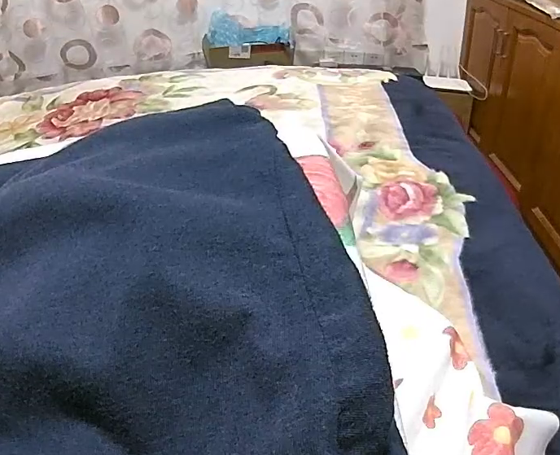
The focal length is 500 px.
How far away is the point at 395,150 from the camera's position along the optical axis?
0.91m

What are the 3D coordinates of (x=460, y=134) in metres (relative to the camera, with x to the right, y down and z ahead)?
(0.362, -0.206, 1.003)

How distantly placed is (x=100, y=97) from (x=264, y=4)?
86.5 centimetres

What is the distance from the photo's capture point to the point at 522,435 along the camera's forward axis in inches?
14.69

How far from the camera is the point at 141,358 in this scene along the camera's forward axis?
0.465ft

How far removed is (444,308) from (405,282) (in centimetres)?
5.8

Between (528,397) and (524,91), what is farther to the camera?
(524,91)

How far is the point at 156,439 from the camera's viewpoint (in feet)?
0.42

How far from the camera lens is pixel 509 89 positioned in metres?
1.58

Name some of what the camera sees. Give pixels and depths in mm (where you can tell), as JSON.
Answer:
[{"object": "bed", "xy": [480, 374]}, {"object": "navy shirt", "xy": [41, 349], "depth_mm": 142}]

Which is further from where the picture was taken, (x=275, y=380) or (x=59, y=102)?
(x=59, y=102)

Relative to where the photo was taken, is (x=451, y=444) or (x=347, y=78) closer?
(x=451, y=444)

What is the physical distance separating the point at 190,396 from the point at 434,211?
0.65 metres

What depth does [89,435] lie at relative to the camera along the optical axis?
0.436 feet

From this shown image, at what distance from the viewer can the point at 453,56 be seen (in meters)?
1.93

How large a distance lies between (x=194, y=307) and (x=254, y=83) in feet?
3.77

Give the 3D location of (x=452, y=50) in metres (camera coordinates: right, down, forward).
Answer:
(0.672, -0.751, 1.914)

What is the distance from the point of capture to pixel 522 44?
1.45 metres
